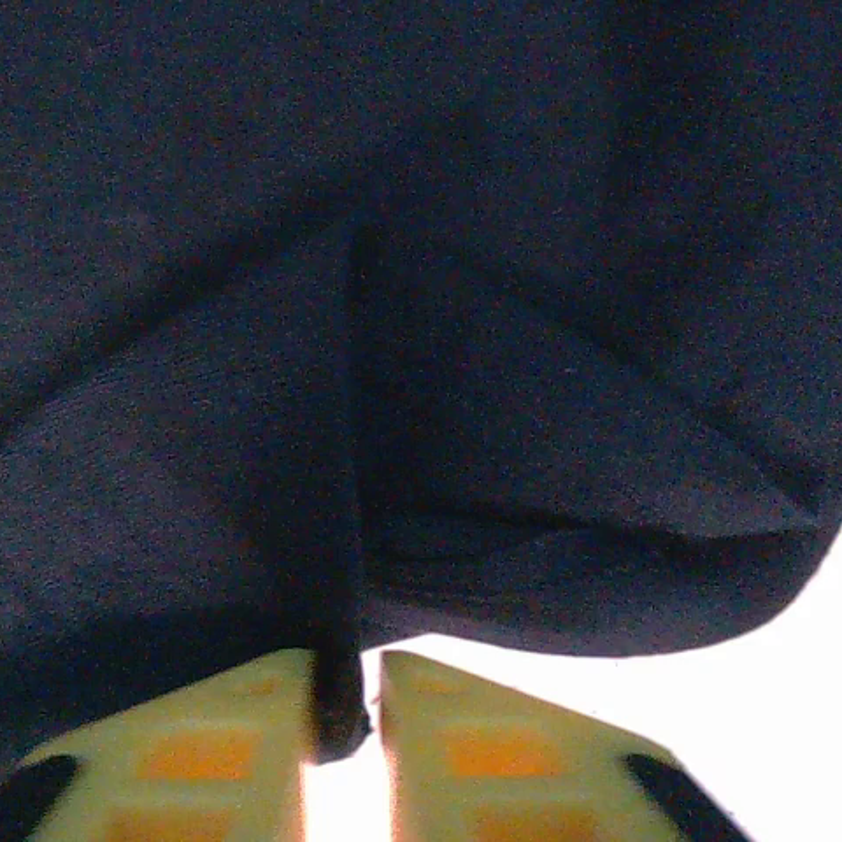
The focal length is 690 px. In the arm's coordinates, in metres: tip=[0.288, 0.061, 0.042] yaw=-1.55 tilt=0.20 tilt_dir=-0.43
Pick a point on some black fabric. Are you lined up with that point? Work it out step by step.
Black fabric: pixel (214, 334)
Spot straight below the gripper: (336, 618)
Error right in the image ≈ -0.017 m
Error up in the image ≈ 0.044 m
Image right, in the arm's axes = (cos(yaw), sin(yaw)) = (cos(-1.55), sin(-1.55)) = (0.021, -1.000)
Image up, in the arm's axes = (-sin(yaw), cos(yaw)) = (1.000, 0.021)
Move = error right · image right + error up · image up = -0.017 · (0.021, -1.000) + 0.044 · (1.000, 0.021) = (0.044, 0.018) m
New position = tip + move = (0.288, 0.061) + (0.044, 0.018) = (0.332, 0.079) m
Length of the move = √(0.044² + 0.018²) = 0.048 m
Lined up (within 0.02 m)? 0.048 ≥ 0.02, so no
